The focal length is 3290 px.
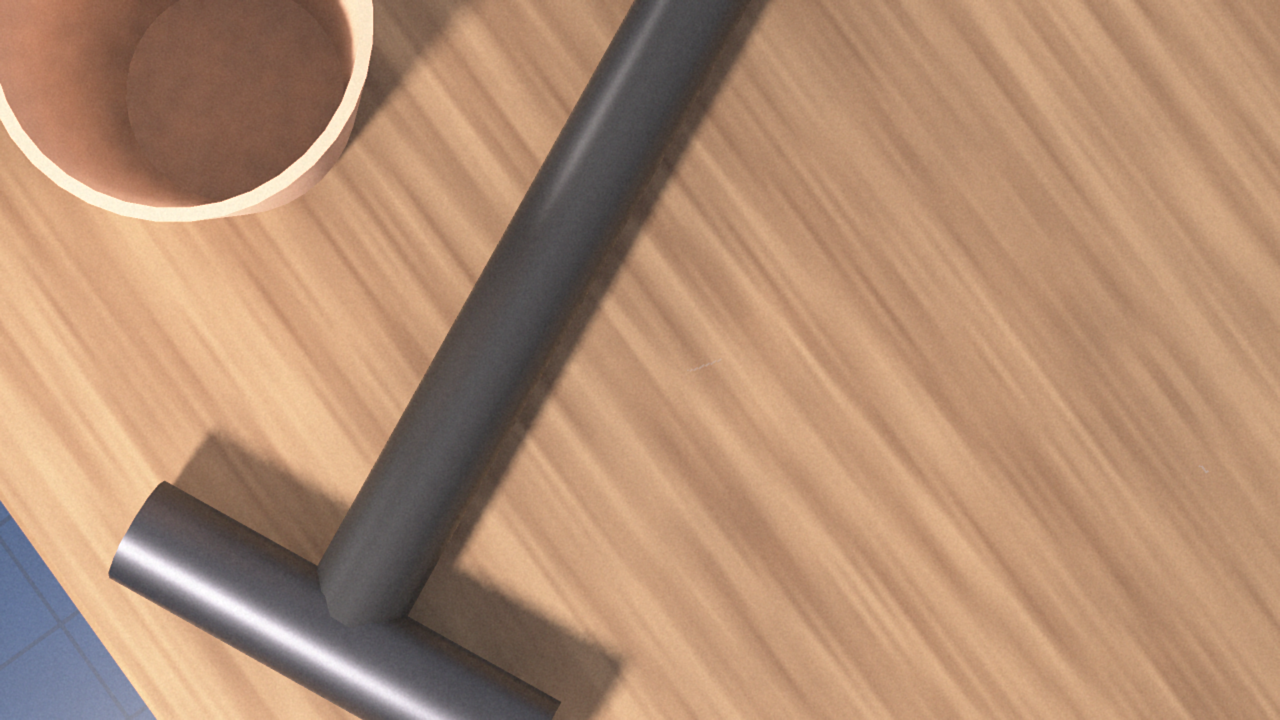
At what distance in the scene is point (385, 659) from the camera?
30.74 inches

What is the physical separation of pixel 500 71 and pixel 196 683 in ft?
0.552

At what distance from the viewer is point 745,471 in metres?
0.810

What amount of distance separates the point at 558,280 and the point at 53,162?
0.446 feet

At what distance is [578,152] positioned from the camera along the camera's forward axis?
79.0cm

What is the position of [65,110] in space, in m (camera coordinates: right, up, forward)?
(-0.131, 0.057, 0.754)

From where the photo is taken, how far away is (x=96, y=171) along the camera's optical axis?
0.739m

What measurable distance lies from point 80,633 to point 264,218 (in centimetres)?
87.5

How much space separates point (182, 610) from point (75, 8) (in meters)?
0.145

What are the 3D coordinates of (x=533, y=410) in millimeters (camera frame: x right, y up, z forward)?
(-26, -12, 811)

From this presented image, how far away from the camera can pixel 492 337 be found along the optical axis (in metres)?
0.786

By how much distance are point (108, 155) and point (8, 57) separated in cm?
5.5

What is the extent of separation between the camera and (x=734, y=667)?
807mm

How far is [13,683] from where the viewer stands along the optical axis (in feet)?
5.413

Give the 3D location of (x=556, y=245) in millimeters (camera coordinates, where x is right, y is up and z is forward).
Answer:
(-20, 27, 788)

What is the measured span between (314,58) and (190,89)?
3.1 cm

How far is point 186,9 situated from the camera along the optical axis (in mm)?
813

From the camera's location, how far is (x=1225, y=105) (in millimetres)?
815
